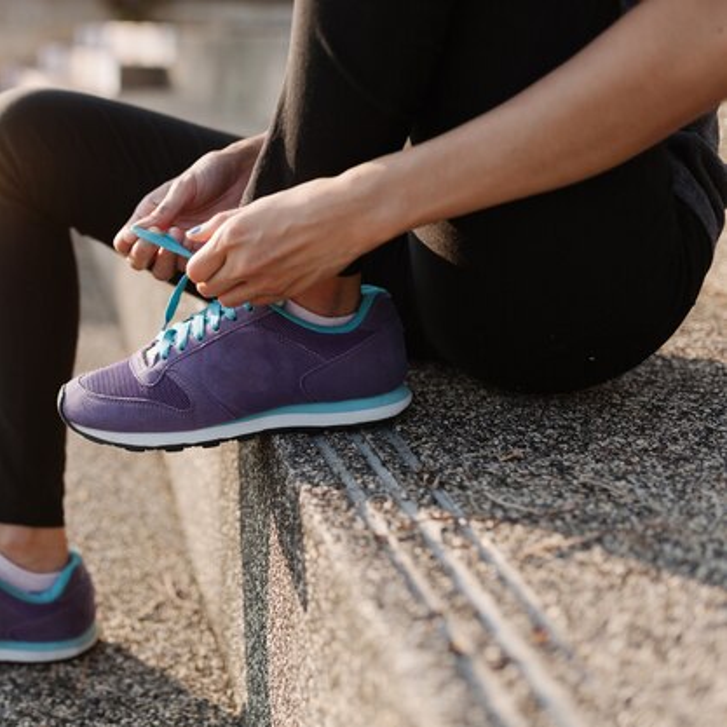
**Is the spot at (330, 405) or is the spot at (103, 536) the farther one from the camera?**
Farther: the spot at (103, 536)

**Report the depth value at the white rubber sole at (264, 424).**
It's 117.6 cm away.

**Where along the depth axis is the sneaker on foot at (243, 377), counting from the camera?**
Somewhere near 116.0 cm.

